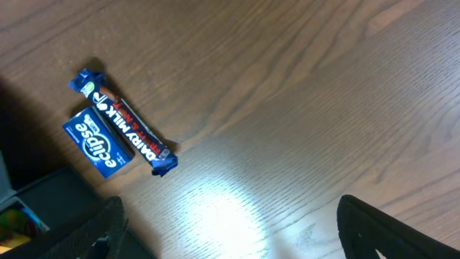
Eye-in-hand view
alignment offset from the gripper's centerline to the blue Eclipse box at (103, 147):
left: 0.144 m; down: 0.058 m
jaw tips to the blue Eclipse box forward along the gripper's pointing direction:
0.159 m
